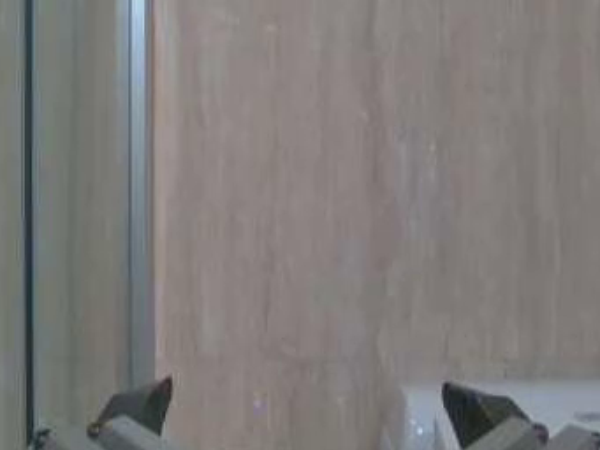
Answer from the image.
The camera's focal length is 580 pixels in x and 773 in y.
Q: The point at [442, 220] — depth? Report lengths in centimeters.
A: Looks like 91.2 cm.
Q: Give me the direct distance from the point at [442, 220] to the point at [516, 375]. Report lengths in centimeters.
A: Best guess: 21.9 cm.
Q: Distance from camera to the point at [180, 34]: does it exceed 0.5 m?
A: yes
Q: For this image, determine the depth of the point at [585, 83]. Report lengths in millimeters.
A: Approximately 939 mm.
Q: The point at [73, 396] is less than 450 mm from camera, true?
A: no
